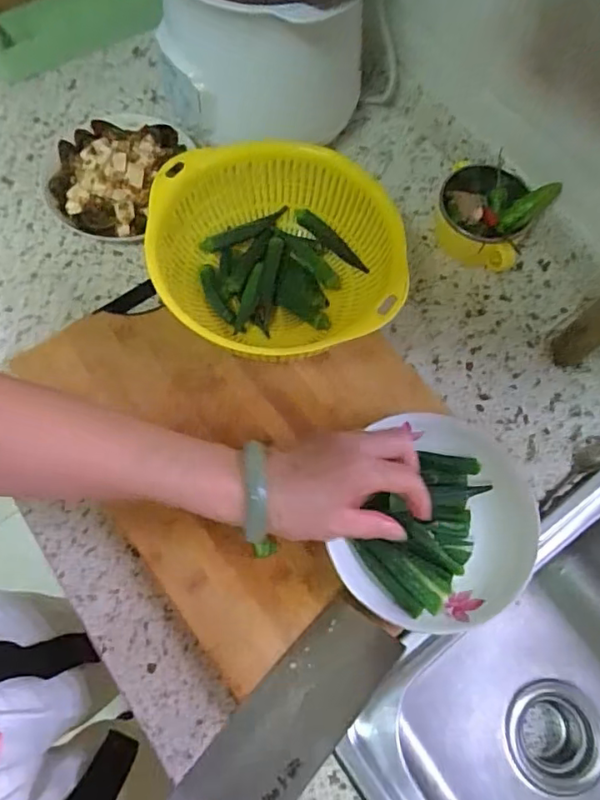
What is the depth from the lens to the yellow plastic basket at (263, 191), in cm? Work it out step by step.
Edges: (144, 249), (406, 249)
Real size parallel to the image plane ~ 23.5 cm
Size in the image = 406 - 144 = 262 px
Focal length ~ 560 px
Distance from the camera = focal length * real size / size in the image = 560 * 23.5 / 262 = 50.2 cm
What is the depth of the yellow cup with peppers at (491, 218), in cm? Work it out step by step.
Edges: (446, 179), (551, 205)
Real size parallel to the image plane ~ 11.2 cm
Size in the image = sqrt((551 - 446)**2 + (205 - 179)**2) = 108 px
Distance from the camera = focal length * real size / size in the image = 560 * 11.2 / 108 = 58.1 cm
